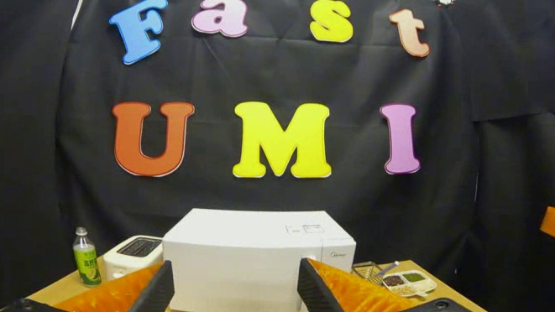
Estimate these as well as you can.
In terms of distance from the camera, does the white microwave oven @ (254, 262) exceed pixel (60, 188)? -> no
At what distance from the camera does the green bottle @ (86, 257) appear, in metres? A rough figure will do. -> 0.48m.
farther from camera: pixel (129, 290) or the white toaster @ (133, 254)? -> The white toaster @ (133, 254).
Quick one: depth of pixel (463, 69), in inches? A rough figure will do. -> Around 37in.
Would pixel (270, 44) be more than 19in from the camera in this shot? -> yes
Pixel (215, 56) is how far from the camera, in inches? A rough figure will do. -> That's 35in.
